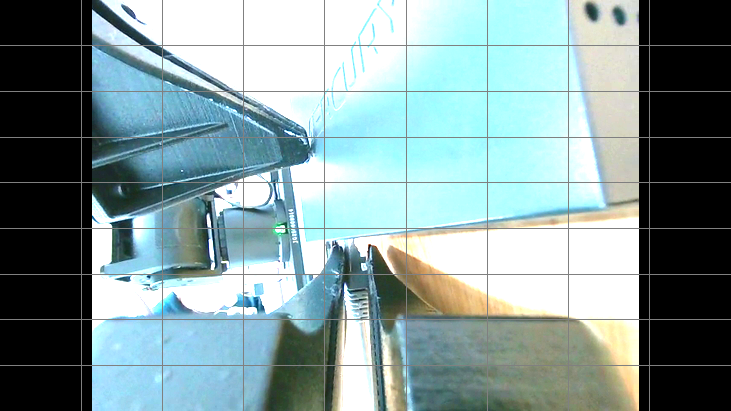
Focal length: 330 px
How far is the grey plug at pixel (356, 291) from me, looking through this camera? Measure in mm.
119
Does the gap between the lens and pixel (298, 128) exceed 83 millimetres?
Yes.
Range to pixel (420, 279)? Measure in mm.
123
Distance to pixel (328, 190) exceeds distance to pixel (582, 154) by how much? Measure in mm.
94
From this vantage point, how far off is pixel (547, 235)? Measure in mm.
70
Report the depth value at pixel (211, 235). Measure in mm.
308
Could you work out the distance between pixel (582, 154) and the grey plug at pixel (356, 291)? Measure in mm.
94
